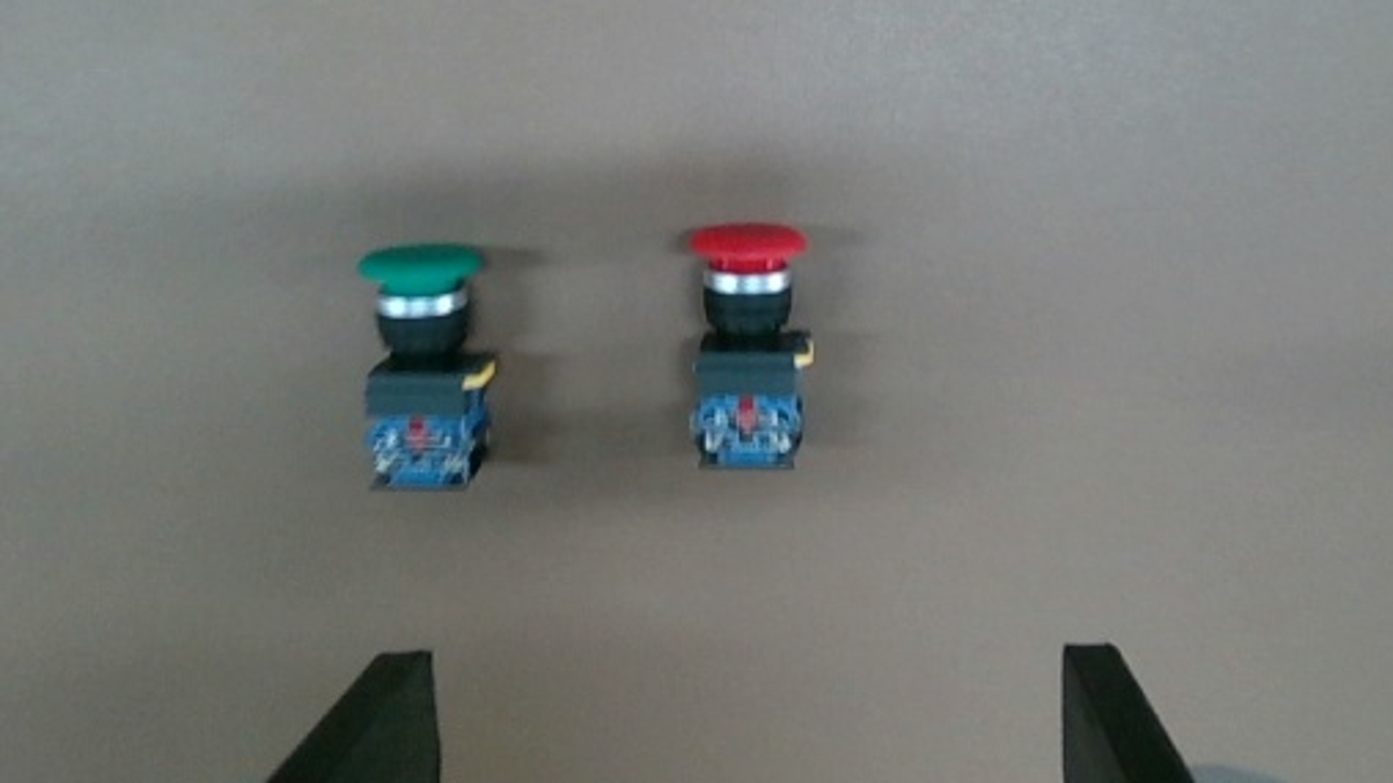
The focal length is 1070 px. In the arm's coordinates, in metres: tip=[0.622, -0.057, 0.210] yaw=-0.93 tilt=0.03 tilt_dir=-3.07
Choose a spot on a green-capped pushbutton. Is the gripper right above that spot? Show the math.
Green-capped pushbutton: at (424, 295)
Going straight down, the gripper lands at: (792, 372)
Error right in the image: about -0.123 m
Error up in the image: about 0.028 m
Image right, in the arm's axes = (cos(yaw), sin(yaw)) = (cos(-0.93), sin(-0.93)) = (0.598, -0.802)
Image up, in the arm's axes = (-sin(yaw), cos(yaw)) = (0.802, 0.598)
Move = error right * image right + error up * image up = -0.123 * (0.598, -0.802) + 0.028 * (0.802, 0.598) = (-0.051, 0.115) m
Target = tip + move = (0.622, -0.057) + (-0.051, 0.115) = (0.571, 0.058) m
Length of the move = sqrt((-0.051)^2 + 0.115^2) = 0.126 m
Lined up (within 0.02 m)? 0.126 >= 0.02, so no
